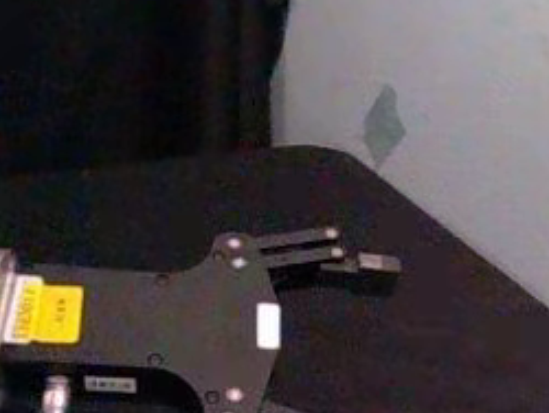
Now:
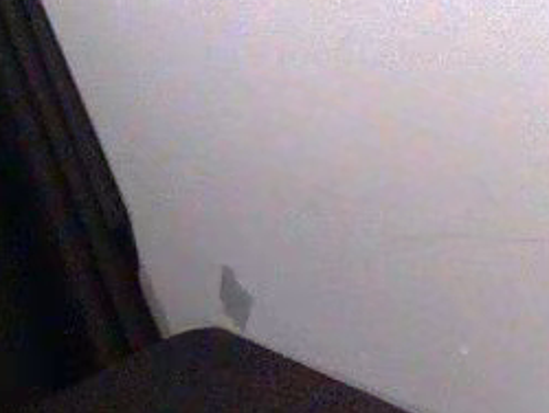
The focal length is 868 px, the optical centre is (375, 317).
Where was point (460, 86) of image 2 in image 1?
out of view
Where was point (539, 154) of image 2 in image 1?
out of view
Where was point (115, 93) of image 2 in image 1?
out of view
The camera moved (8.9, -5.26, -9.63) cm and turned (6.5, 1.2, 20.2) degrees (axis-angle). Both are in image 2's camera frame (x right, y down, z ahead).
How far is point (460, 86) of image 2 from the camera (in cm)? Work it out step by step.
Same point in image 1: out of view, so can't triangulate
Depth by eye ~ 50.0 cm
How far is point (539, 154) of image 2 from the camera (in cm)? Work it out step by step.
Same point in image 1: out of view, so can't triangulate
Depth by eye ~ 47.8 cm
